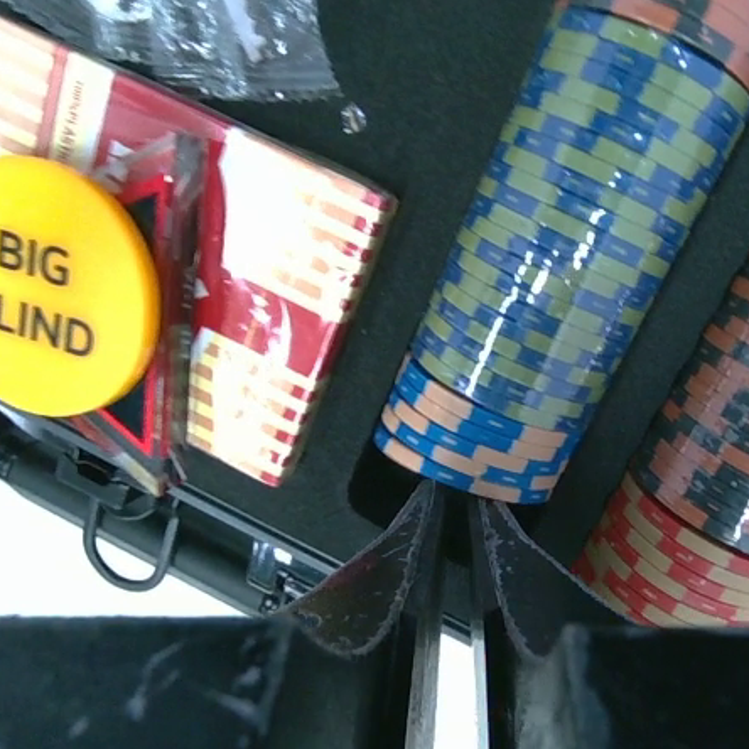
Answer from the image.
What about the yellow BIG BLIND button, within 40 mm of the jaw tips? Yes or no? No.
